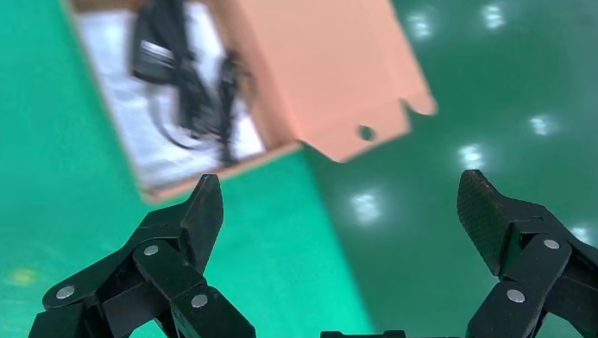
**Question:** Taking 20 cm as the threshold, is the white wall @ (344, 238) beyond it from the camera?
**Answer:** There isn't a white wall in this view.

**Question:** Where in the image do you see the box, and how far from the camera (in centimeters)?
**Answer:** (164, 190), 42 cm

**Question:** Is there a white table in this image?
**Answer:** No

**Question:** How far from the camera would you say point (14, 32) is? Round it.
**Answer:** 39 cm, roughly.

